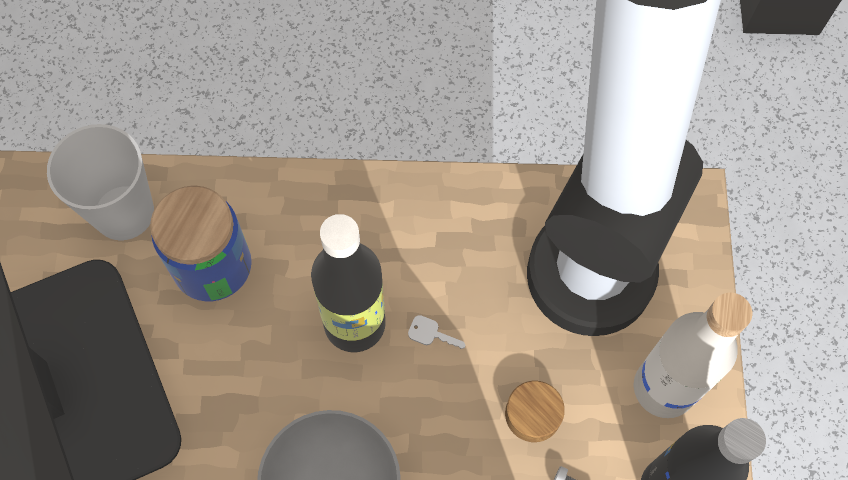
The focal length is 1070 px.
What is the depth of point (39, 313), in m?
1.028
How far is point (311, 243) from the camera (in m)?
1.068
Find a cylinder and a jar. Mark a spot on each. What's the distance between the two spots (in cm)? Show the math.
Cylinder: pixel (534, 411), depth: about 98.1 cm
Jar: pixel (201, 243), depth: about 94.6 cm
Difference across the image: about 33.5 cm
Depth difference = 98.1 - 94.6 = 3.5 cm
Straight-line distance = sqrt(difference across the image^2 + depth difference^2) = sqrt(33.5^2 + 3.5^2) = 33.7 cm
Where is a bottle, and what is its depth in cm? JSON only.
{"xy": [710, 453], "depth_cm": 80.2}
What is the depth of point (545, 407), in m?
0.983
